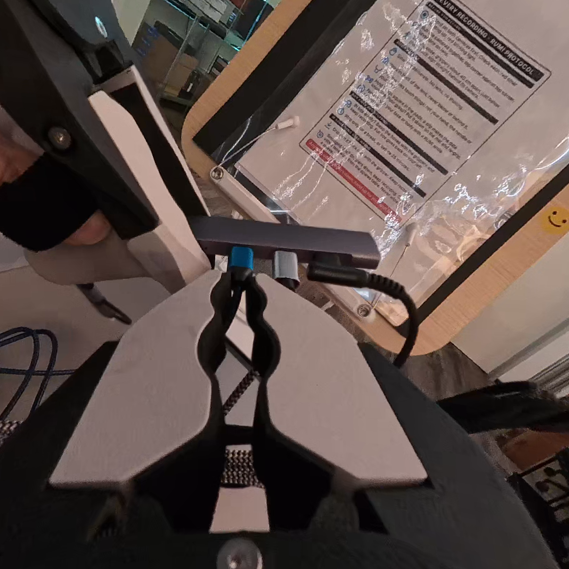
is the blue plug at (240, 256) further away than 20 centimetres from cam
no
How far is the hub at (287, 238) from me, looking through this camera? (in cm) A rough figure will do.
about 16 centimetres
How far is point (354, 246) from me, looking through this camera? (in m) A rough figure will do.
about 0.17 metres
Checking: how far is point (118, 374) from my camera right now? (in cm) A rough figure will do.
about 8 centimetres
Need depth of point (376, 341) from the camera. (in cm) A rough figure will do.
about 37 centimetres
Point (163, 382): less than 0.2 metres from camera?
yes
